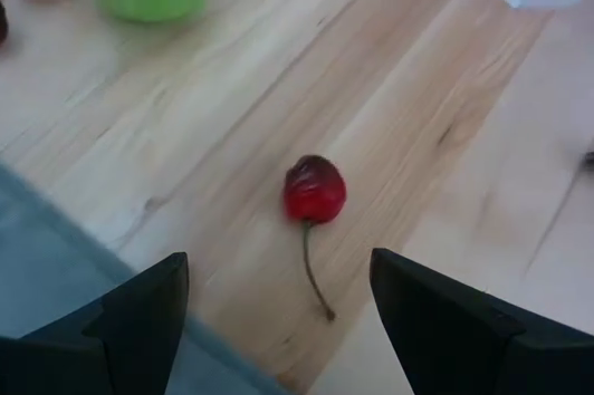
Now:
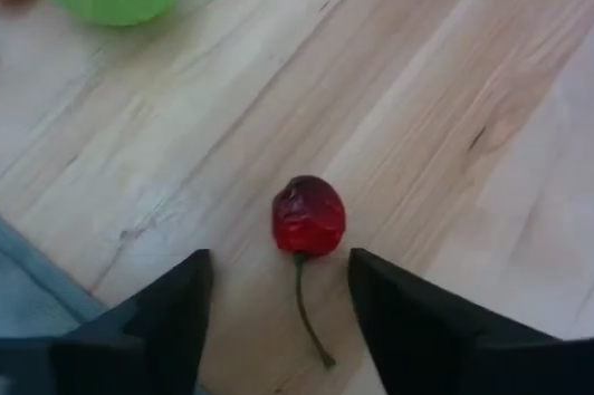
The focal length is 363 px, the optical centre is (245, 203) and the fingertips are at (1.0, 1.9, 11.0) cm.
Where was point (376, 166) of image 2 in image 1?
[367, 153]
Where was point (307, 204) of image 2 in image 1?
[316, 177]
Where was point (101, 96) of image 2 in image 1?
[126, 82]
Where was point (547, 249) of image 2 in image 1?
[500, 225]
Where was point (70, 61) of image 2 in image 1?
[98, 50]
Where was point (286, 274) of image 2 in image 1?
[294, 238]
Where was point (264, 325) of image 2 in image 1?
[274, 283]
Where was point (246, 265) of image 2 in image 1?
[259, 231]
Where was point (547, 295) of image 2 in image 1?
[501, 260]
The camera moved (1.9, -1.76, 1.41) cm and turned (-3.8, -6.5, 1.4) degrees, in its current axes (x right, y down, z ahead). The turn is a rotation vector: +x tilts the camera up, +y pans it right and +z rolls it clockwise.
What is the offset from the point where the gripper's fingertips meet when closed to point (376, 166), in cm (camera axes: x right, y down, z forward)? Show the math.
Same point in image 1: (367, 153)
Lens distortion: small
Without the rotation = (367, 153) rotated by (3.8, 6.5, -1.4) degrees = (415, 122)
Parallax in y = 122 − 166 = -44 px
Pixels from centre = 122 − 203 = -81 px
Depth = (focal length × move down − pixels from centre × move ahead) ÷ parallax = (363 × (-1.76) − (-81) × 1.41) ÷ (-44) = (-638.88 − (-114.21)) ÷ (-44) = -524.67 ÷ (-44) = 11.9 cm
Right of the camera = (x − centre x) × depth ÷ focal length = (376 − 245) × 11.9 ÷ 363 = 4.3 cm
Down from the camera = (y − centre y) × depth ÷ focal length = (166 − 203) × 11.9 ÷ 363 = -1.2 cm
Offset = (right, down, depth) − fingertips = (4.3, -1.2, 11.9) − (1.0, 1.9, 11.0) = (3.3, -3.1, 0.9) cm
Would the fingertips close on that exact spot? no
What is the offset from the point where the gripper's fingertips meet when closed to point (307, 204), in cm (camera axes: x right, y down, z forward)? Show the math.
Same point in image 1: (316, 177)
Lens distortion: small
Without the rotation = (316, 177) rotated by (3.8, 6.5, -1.4) degrees = (360, 149)
Parallax in y = 149 − 204 = -55 px
Pixels from centre = 149 − 203 = -54 px
Depth = (focal length × move down − pixels from centre × move ahead) ÷ parallax = (363 × (-1.76) − (-54) × 1.41) ÷ (-55) = (-638.88 − (-76.14)) ÷ (-55) = -562.74 ÷ (-55) = 10.2 cm
Right of the camera = (x − centre x) × depth ÷ focal length = (307 − 245) × 10.2 ÷ 363 = 1.7 cm
Down from the camera = (y − centre y) × depth ÷ focal length = (204 − 203) × 10.2 ÷ 363 = 0.0 cm
Offset = (right, down, depth) − fingertips = (1.7, 0.0, 10.2) − (1.0, 1.9, 11.0) = (0.7, -1.9, -0.8) cm
Would the fingertips close on that exact spot? no
